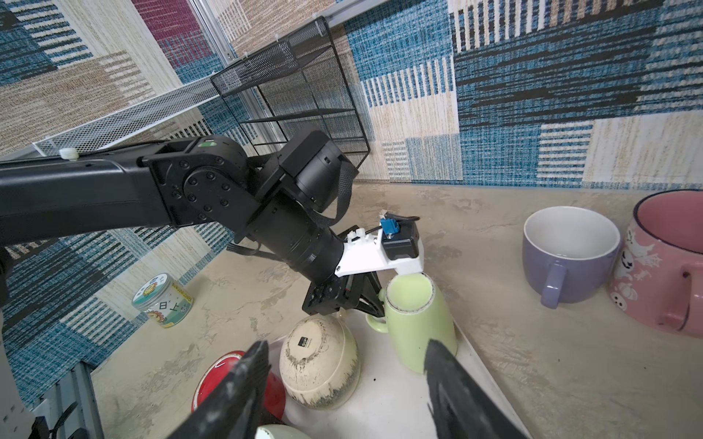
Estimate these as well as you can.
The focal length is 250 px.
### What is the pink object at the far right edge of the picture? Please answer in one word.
Mug

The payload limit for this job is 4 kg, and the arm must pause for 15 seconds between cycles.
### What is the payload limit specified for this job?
4 kg

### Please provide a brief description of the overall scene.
A black robotic arm reaches in from the left over a beige, stone-patterned surface holding several mugs, some of them on a white tray. A small can lies on its side at the left, and a black wire rack stands towards the back. Woven-looking panels in blue, cream and brown surround the work area.

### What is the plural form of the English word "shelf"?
The plural form of "shelf" is "shelves".

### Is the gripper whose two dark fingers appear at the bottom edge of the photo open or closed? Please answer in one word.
Open

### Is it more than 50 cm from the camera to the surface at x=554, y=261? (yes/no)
No.

